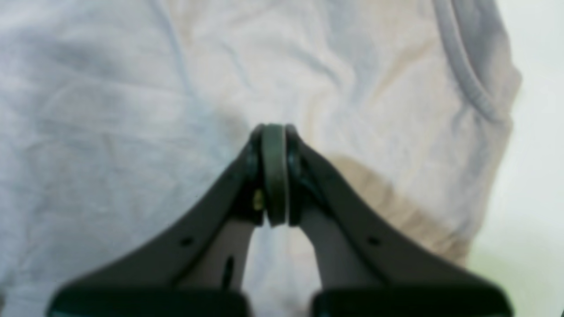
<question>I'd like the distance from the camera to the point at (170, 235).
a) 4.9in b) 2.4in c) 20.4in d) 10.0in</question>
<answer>b</answer>
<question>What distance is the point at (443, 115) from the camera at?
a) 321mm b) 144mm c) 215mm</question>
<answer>b</answer>
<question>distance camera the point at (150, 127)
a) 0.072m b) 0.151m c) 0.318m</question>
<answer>b</answer>
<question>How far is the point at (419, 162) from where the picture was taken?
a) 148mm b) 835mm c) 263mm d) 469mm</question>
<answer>a</answer>
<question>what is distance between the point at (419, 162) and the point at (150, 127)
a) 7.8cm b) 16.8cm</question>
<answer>b</answer>
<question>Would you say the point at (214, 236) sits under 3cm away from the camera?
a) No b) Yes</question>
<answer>a</answer>
